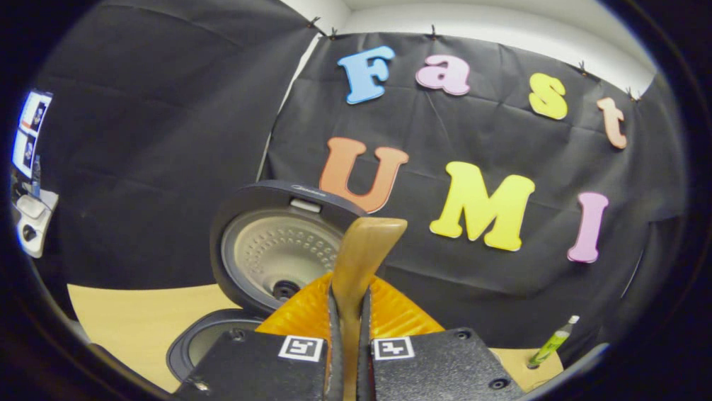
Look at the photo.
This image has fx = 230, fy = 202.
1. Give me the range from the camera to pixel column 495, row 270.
Approximately 65.4 centimetres
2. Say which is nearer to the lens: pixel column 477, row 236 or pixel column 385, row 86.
Pixel column 477, row 236
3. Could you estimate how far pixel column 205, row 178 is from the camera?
Approximately 94.5 centimetres
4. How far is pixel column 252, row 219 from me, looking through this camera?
Approximately 24.0 centimetres
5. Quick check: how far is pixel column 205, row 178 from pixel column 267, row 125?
Approximately 43.6 centimetres
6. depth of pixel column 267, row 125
Approximately 94.2 centimetres
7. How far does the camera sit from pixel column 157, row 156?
Approximately 74.1 centimetres
